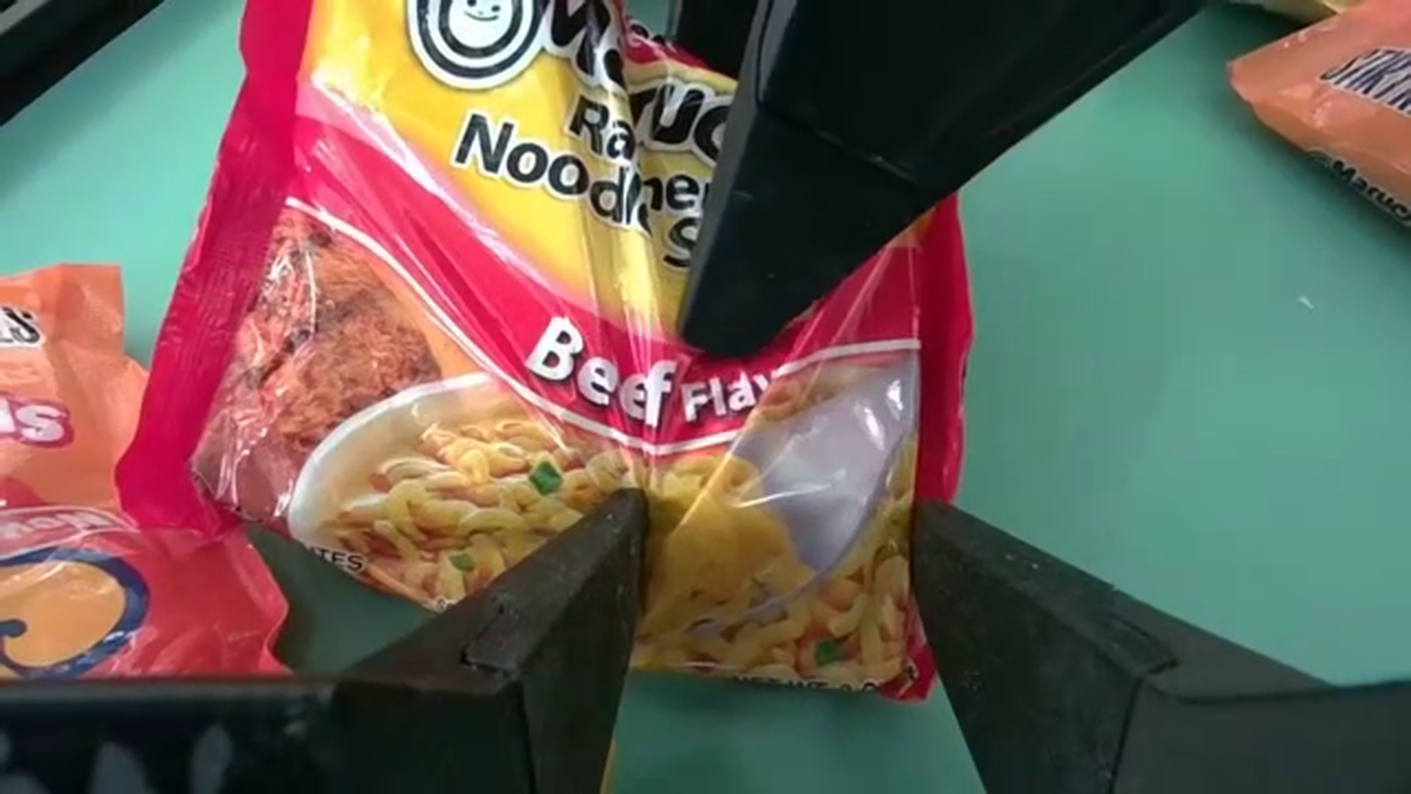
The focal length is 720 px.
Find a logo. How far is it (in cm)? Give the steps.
Pixel: (477, 45)
Endpoints: (413, 45), (541, 45)
Size in the image = 541 - 413 = 128 px
Real size ≈ 1.9 cm
Depth = focal length * real size / size in the image = 720 * 1.9 / 128 = 10.7 cm
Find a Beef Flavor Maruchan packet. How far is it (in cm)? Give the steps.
Pixel: (428, 376)
Endpoints: (203, 217), (959, 426)
Size in the image = sqrt((959 - 203)^2 + (426 - 217)^2) = 784 px
Real size ≈ 12.3 cm
Depth = focal length * real size / size in the image = 720 * 12.3 / 784 = 11.3 cm
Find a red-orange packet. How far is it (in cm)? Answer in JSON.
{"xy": [1326, 80], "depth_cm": 16.0}
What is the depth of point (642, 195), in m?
0.11
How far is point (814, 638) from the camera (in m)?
0.11
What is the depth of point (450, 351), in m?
0.10
